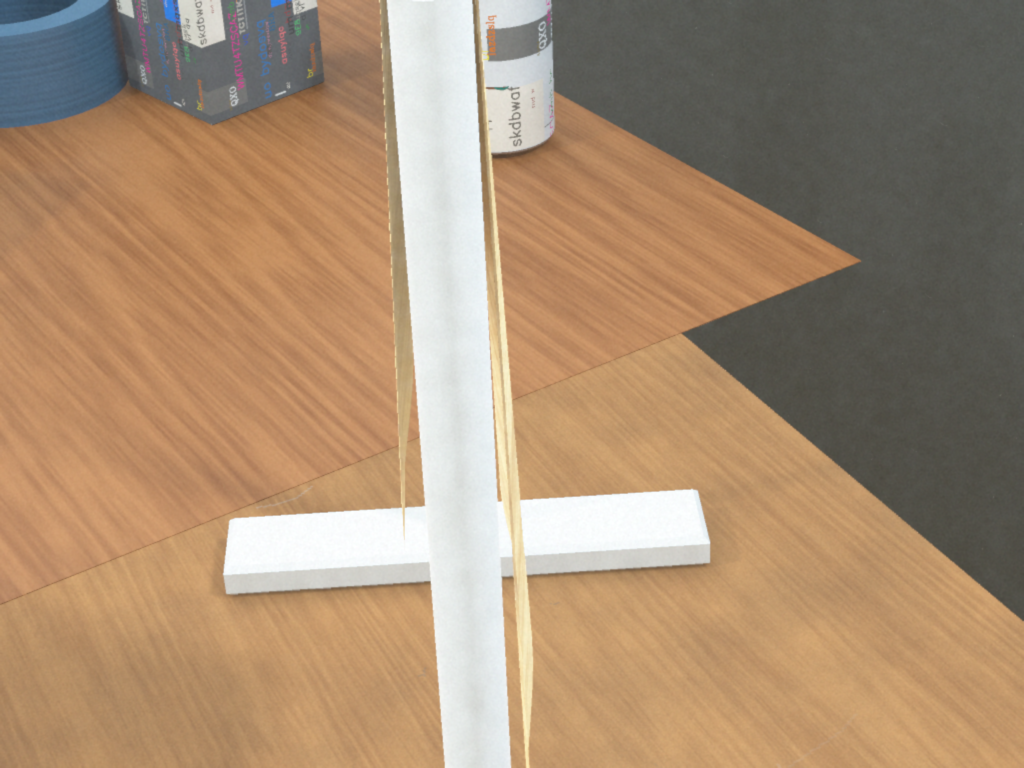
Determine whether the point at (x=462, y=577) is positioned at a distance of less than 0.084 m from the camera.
No
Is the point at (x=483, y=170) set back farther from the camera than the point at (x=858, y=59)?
No
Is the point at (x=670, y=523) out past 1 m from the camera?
No
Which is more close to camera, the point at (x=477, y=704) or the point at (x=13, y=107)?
The point at (x=477, y=704) sits closer.
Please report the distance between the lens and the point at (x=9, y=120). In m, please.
The camera is 0.948 m from the point at (x=9, y=120).
